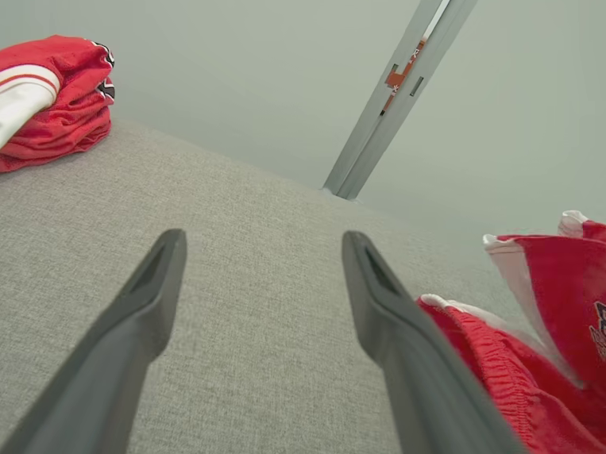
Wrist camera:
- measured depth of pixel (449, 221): 86 centimetres.
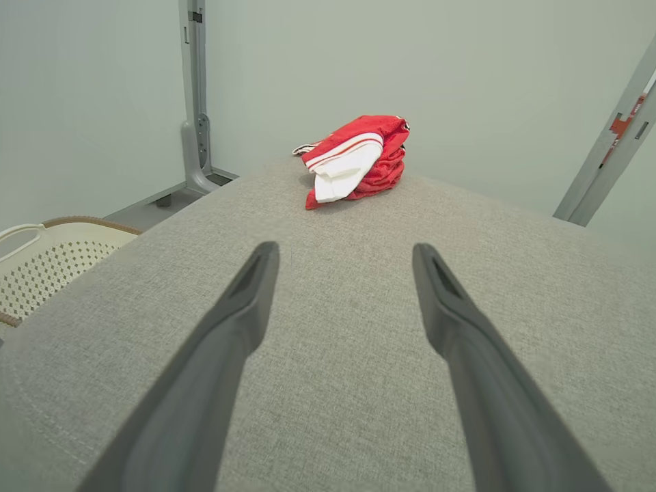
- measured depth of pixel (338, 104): 81 centimetres.
